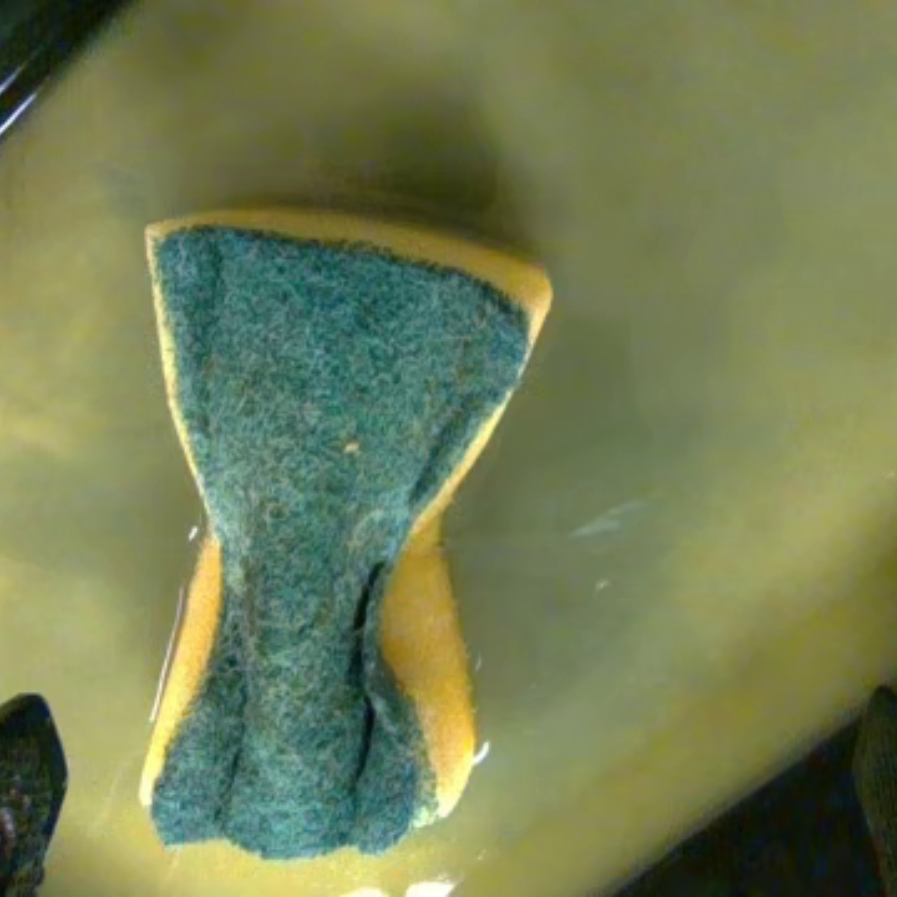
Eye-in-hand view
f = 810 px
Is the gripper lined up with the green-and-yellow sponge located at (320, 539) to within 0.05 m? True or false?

true

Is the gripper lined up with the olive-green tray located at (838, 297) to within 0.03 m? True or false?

false

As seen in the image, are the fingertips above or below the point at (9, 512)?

below

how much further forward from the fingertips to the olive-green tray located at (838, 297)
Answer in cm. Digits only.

6.0

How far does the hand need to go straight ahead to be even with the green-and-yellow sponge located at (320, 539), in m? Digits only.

0.023

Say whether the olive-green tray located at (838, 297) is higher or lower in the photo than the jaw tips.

higher

